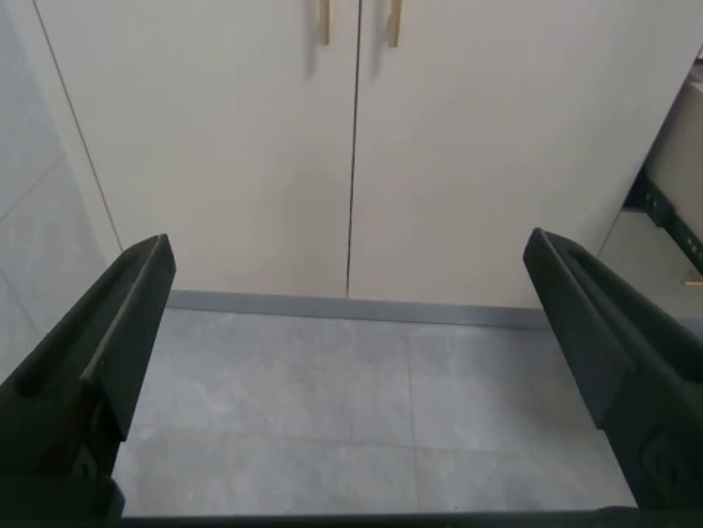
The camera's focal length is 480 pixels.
<question>Can you tell me which is farther away, the cabinet doors at <355, 132> or point <498, 298>?</question>
<answer>point <498, 298></answer>
<question>For this image, determine the depth of point <551, 69>. In millimeters, please. Roughly is fine.</question>
<answer>630</answer>
<question>Give me the range from the camera to point <341, 169>. In millimeters, please. Roughly is fine.</question>
<answer>732</answer>
<question>Is it point <349, 63> or point <173, 431> that's closer to the camera?</question>
<answer>point <349, 63></answer>
